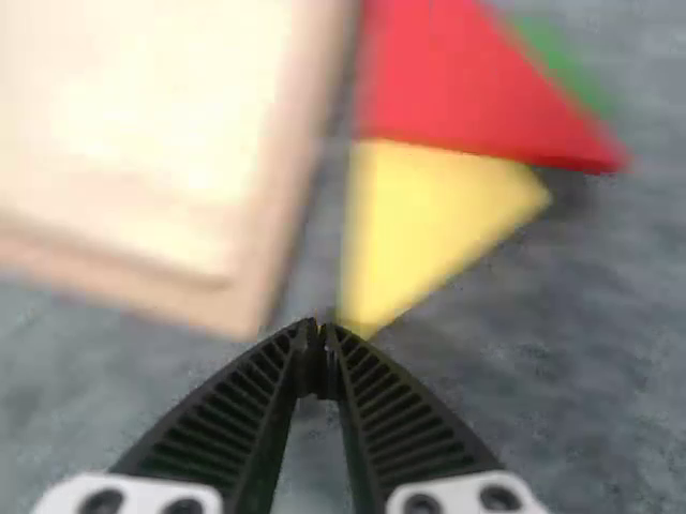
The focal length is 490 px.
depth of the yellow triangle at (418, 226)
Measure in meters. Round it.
0.15 m
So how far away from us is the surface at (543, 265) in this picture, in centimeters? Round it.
16 cm
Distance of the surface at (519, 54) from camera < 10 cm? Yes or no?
no
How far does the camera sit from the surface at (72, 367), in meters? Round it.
0.14 m
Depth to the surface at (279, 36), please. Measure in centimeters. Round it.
17 cm
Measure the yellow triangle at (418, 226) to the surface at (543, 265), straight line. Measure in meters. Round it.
0.04 m
